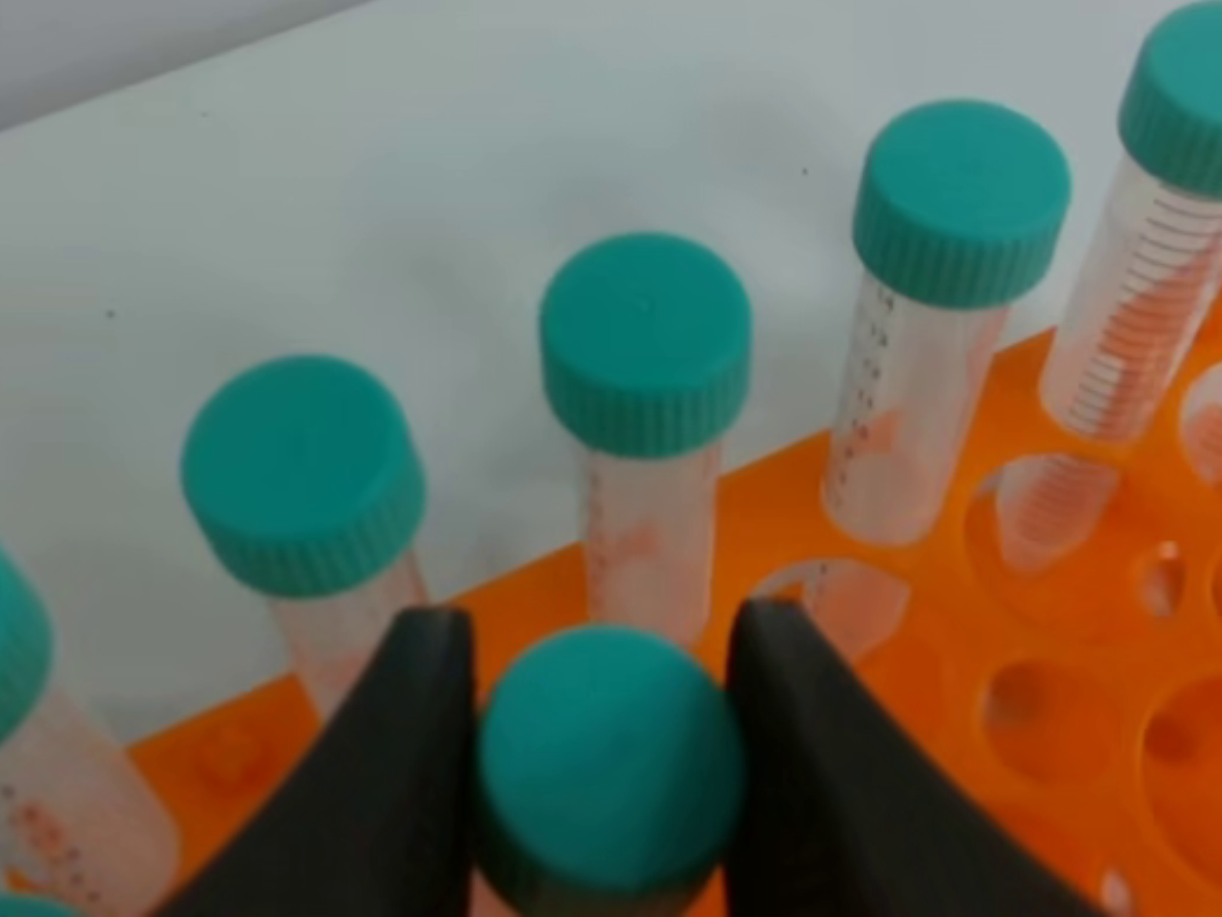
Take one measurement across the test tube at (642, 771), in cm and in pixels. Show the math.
Actual size: about 1.9 cm
Opposite edges: (475, 771), (743, 771)
Size in pixels = 743 - 475 = 268 px
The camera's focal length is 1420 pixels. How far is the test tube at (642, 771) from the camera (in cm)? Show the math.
Depth = focal length * actual size / size in pixels = 1420 * 1.9 / 268 = 10.1 cm
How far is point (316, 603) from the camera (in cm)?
13.9
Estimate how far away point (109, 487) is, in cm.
27.4
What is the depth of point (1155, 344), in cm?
18.8
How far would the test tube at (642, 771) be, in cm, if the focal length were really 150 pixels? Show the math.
Depth = focal length * actual size / size in pixels = 150 * 1.9 / 268 = 1.1 cm
